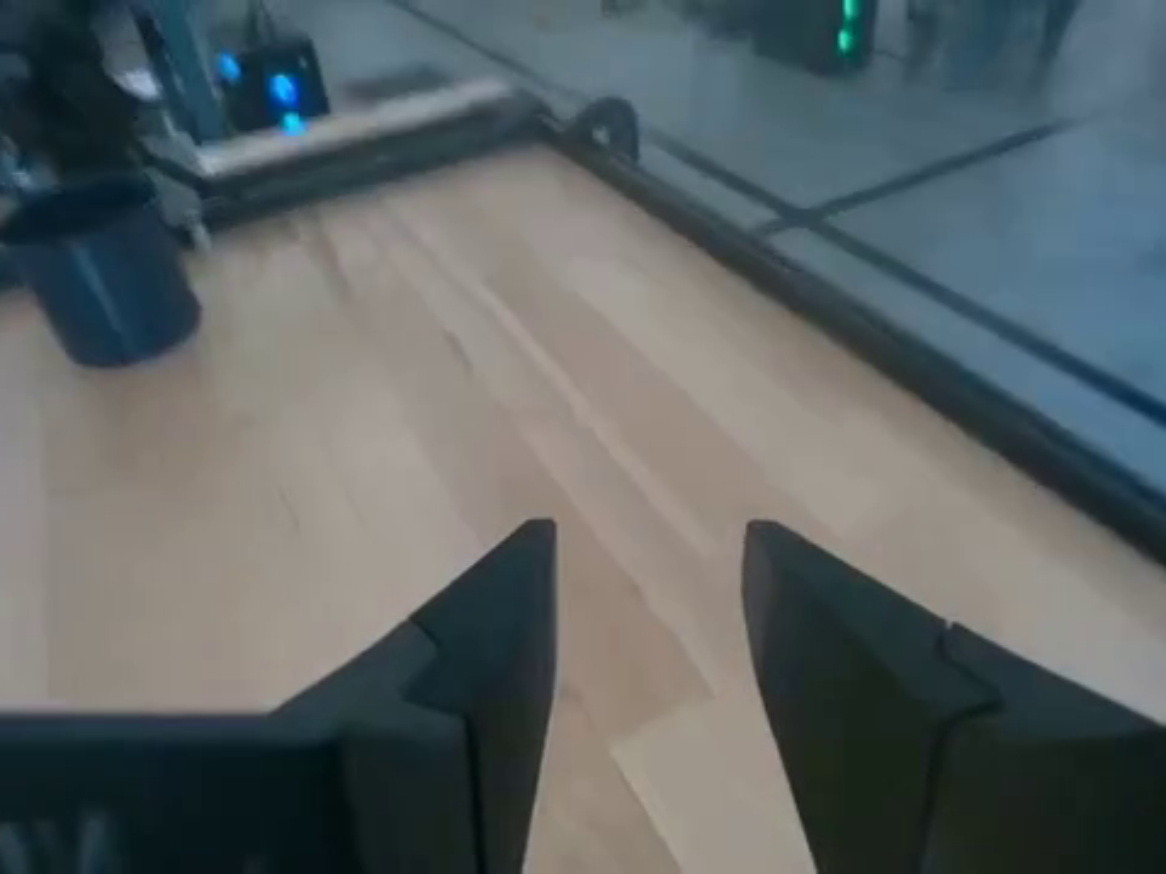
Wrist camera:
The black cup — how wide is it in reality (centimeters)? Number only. 8.4
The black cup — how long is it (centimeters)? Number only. 12.2
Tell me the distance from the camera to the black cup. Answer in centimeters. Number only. 44.9
